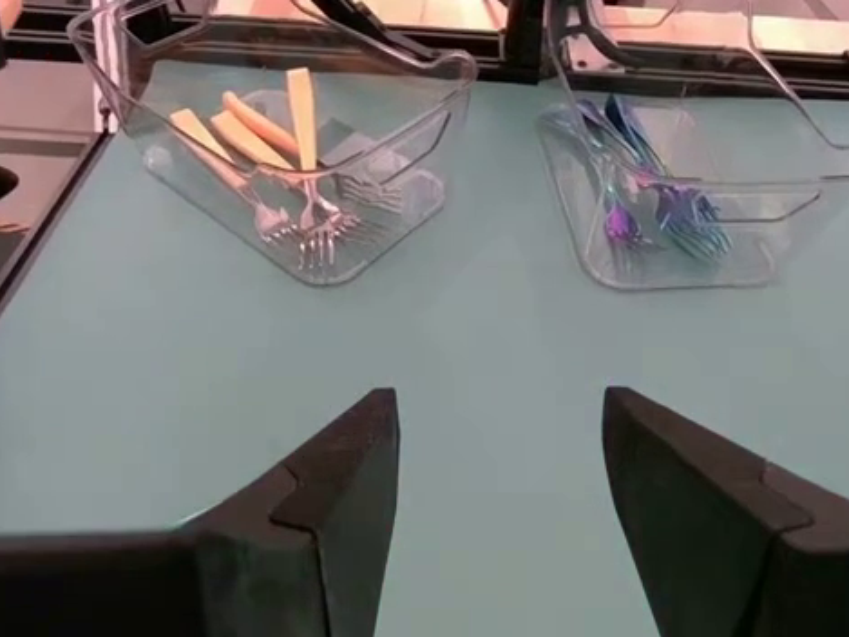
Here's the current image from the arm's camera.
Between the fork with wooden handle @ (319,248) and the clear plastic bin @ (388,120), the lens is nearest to the fork with wooden handle.
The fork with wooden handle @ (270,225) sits 0.433 meters from the camera.
